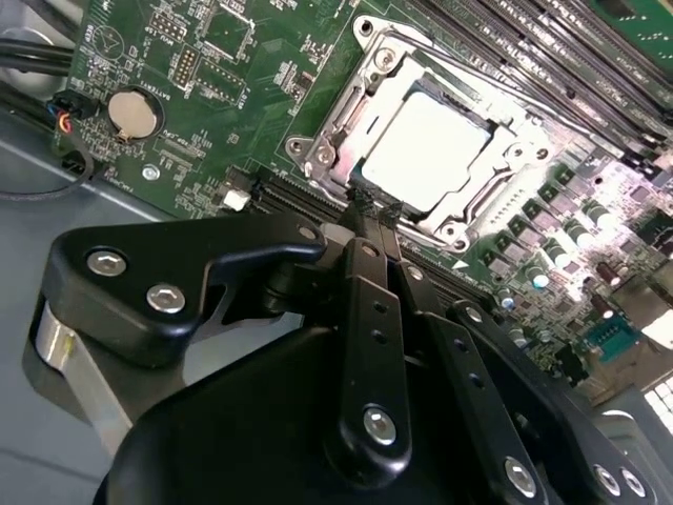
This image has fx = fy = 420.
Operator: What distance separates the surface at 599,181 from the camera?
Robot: 0.19 m.
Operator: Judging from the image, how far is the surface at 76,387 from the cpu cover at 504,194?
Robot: 0.18 m.
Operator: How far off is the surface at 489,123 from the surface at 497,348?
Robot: 0.10 m.
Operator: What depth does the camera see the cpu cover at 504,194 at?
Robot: 0.19 m.
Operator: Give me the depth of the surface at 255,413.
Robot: 0.06 m.
